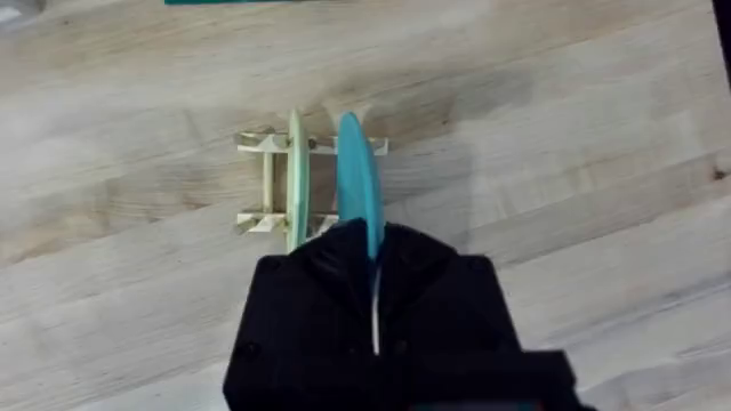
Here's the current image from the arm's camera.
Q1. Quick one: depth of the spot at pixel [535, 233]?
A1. 39.4 centimetres.

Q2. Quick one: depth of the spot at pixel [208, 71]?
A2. 35.6 centimetres.

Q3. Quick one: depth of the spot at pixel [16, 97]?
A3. 34.4 centimetres.

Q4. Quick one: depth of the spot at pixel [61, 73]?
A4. 34.5 centimetres.

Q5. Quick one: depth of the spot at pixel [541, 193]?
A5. 39.2 centimetres.

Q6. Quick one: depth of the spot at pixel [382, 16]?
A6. 36.6 centimetres.

